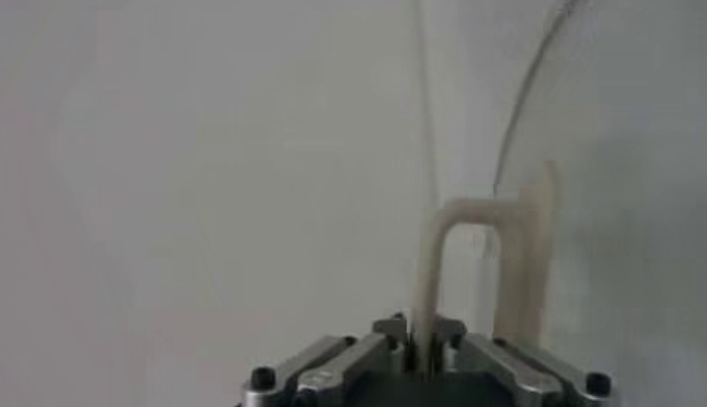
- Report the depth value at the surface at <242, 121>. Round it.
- 56 cm
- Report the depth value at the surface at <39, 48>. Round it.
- 56 cm
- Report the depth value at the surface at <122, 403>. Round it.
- 57 cm
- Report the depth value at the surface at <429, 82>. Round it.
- 56 cm
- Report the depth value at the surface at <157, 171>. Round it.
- 56 cm
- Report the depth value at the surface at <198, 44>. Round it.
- 56 cm
